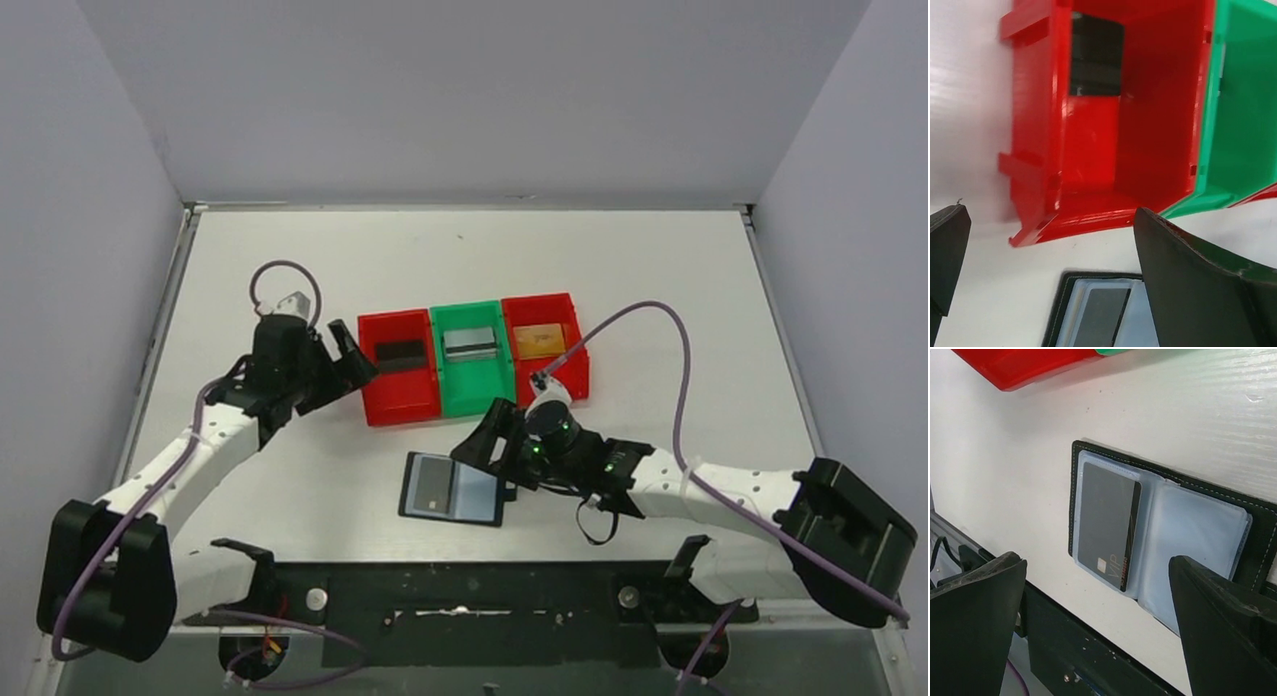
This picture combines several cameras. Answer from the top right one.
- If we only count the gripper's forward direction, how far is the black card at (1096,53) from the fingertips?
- 14.7 centimetres more.
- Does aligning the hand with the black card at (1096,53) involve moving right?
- Yes
